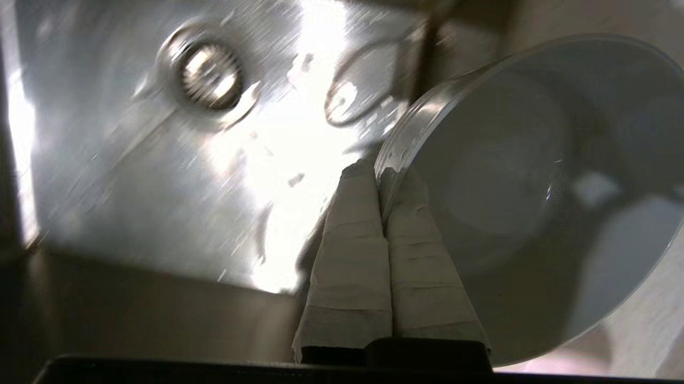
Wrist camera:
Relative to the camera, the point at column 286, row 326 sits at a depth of 43.8cm.
